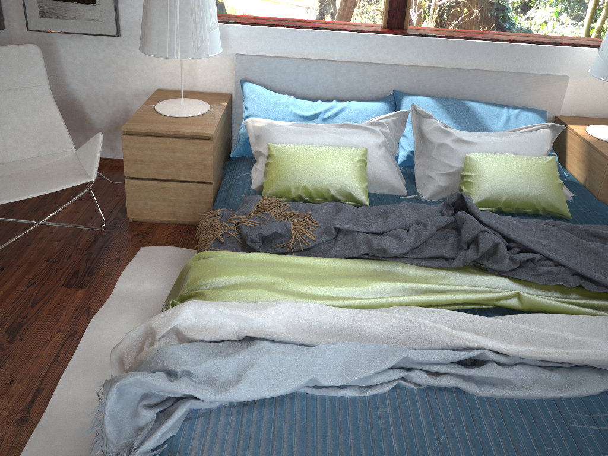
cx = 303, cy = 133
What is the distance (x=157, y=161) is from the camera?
2.46 m

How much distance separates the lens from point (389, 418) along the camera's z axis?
1305 millimetres

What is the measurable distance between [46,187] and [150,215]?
513 mm

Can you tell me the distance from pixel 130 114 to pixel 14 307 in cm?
131

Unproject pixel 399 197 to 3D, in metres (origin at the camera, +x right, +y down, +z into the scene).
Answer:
(0.44, 0.29, 2.39)

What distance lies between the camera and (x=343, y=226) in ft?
6.15

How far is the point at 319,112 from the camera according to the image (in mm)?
2697

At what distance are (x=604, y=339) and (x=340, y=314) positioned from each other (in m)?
0.80

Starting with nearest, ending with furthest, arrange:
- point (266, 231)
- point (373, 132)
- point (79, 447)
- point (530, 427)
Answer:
point (530, 427) → point (79, 447) → point (266, 231) → point (373, 132)

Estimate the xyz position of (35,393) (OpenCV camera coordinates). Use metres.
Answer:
(-0.86, 0.83, 1.65)

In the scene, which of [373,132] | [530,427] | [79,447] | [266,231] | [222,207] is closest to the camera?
[530,427]

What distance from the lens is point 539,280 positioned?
1720 mm

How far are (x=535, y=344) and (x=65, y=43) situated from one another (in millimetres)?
2683

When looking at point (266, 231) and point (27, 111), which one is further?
point (27, 111)

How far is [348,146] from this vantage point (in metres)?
2.45

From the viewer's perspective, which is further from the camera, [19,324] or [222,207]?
[222,207]

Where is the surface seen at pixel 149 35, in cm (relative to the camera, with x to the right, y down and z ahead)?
(-71, -46, 240)

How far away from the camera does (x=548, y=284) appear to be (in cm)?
170

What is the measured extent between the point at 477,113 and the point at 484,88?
214 mm

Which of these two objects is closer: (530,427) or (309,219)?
(530,427)

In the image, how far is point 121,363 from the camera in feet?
4.85

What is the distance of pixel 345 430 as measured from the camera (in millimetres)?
1266

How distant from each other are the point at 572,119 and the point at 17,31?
10.3ft
